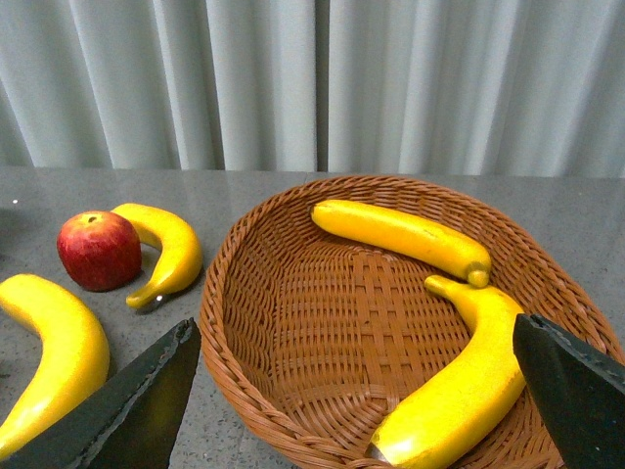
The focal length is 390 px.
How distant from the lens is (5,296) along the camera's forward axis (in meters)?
0.308

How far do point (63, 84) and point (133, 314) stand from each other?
49.4cm

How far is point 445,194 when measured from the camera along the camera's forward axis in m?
0.393

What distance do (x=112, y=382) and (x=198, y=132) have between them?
2.025ft

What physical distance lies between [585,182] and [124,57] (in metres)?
0.731

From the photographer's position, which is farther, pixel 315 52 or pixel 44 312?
pixel 315 52

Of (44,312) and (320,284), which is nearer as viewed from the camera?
(44,312)

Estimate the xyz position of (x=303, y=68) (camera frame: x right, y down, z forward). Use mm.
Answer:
(-13, -242, 567)

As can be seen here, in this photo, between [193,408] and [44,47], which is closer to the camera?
[193,408]

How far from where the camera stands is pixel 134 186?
59.1 centimetres

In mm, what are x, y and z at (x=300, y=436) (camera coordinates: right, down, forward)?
(-5, 88, 168)

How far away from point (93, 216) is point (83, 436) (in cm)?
33.8

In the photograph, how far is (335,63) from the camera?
22.16 inches

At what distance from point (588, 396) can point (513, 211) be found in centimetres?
48.4

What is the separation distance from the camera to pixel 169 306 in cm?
34.5

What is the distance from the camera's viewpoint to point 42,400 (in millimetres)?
213

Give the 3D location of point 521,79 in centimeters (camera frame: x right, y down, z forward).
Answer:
(31.2, -23.1, 57.7)

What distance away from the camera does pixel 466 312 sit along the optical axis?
29.2 centimetres

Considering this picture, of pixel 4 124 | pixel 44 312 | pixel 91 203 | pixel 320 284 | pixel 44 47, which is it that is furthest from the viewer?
pixel 4 124

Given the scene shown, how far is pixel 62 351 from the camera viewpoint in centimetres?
24.6

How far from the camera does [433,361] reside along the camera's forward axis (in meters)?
0.273

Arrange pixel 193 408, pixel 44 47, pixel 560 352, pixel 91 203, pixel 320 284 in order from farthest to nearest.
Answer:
pixel 44 47 → pixel 91 203 → pixel 320 284 → pixel 193 408 → pixel 560 352

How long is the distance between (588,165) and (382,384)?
0.586 metres
